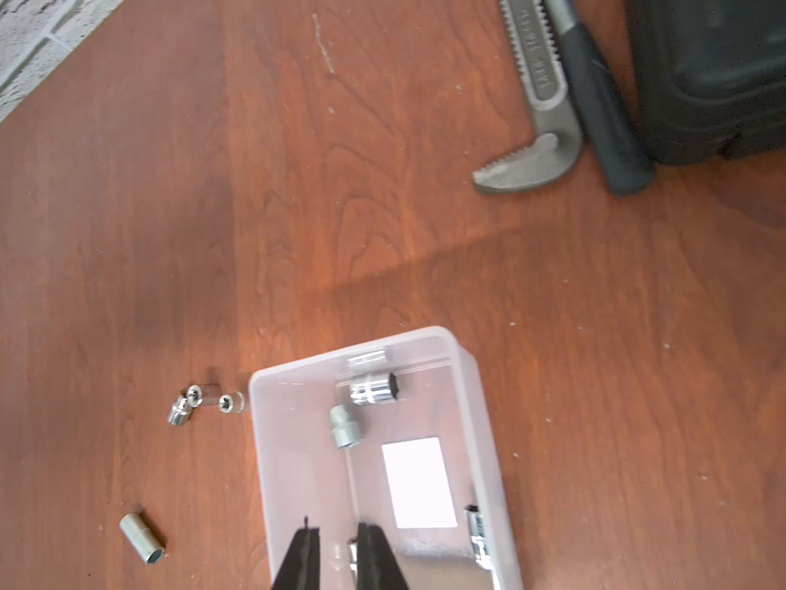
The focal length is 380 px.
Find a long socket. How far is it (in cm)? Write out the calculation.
Position in the image: (141, 539)
Opposite edges: (126, 515), (158, 561)
Span in the image = √((158 - 126)² + (561 - 515)²) = 56 px
Real span ≈ 5.1 cm
Depth = focal length · real span / span in the image = 380 · 5.1 / 56 = 34.6 cm
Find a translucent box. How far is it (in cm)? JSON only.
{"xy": [269, 471], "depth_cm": 19.5}
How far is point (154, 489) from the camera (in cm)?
35.0
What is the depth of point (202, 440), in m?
0.321
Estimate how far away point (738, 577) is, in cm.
15.6
